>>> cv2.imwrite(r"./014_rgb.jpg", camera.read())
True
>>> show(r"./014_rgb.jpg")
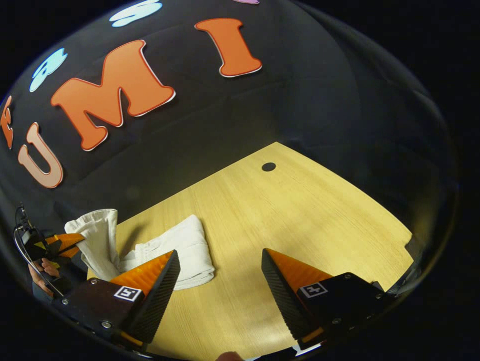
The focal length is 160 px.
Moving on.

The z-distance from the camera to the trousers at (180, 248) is 14.7in.
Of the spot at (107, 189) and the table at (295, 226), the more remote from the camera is the spot at (107, 189).
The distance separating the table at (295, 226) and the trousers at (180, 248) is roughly 12.1in.
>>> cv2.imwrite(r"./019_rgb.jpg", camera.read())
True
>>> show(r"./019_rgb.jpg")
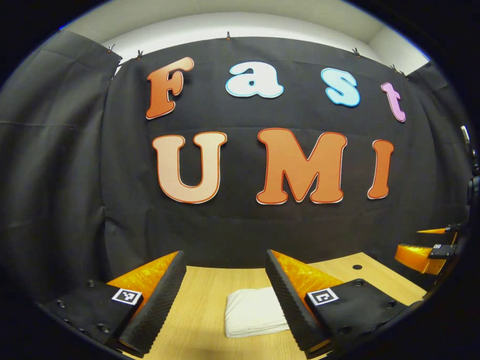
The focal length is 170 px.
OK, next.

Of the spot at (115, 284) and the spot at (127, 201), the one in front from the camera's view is the spot at (115, 284).
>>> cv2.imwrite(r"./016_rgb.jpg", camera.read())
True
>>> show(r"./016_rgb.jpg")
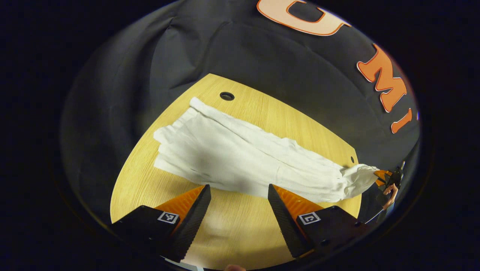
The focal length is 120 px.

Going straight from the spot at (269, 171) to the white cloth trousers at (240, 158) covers 3.4in.
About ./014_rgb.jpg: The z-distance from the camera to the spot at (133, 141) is 16.7in.
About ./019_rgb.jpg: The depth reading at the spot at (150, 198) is 22.9in.
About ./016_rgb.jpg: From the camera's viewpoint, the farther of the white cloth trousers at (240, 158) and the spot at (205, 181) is the white cloth trousers at (240, 158).
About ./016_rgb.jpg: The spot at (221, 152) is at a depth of 11.1in.
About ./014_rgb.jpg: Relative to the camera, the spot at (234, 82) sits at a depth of 17.8in.
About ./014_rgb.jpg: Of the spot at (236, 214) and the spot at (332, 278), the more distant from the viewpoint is the spot at (236, 214).
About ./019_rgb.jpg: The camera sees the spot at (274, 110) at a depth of 21.1in.
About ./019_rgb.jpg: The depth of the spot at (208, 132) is 21.2in.
